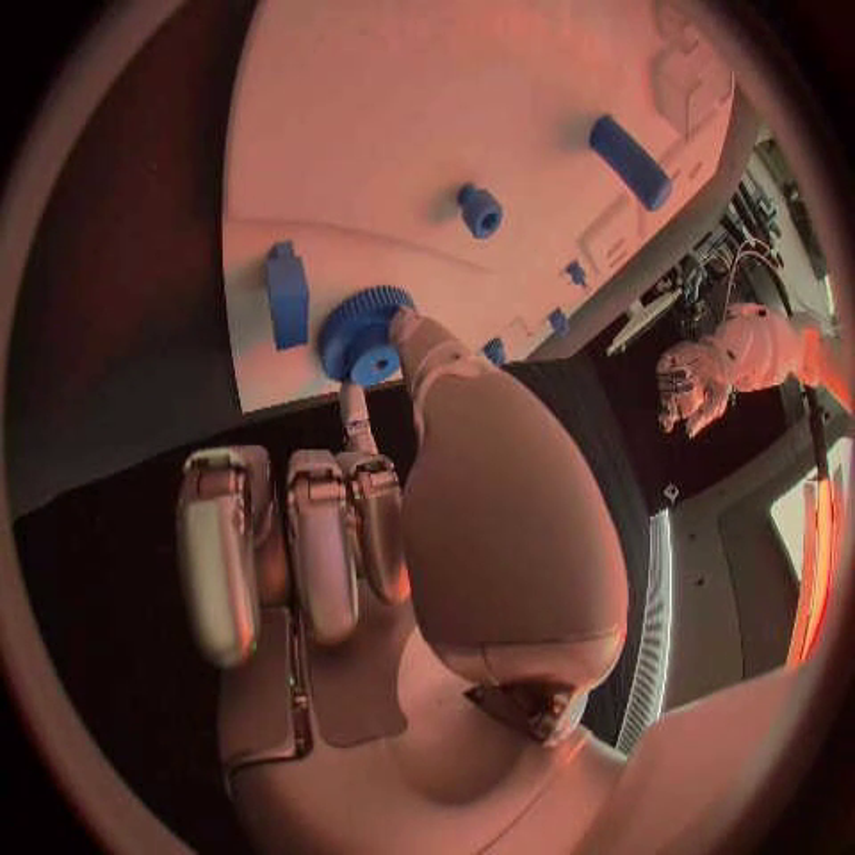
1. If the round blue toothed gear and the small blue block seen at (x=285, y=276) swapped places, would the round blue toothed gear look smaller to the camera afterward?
No
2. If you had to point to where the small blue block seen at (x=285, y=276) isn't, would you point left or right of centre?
Right
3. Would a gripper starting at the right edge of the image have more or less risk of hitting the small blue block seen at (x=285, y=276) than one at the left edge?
Less
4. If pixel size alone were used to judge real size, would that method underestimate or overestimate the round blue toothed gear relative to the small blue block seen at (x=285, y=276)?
Underestimate
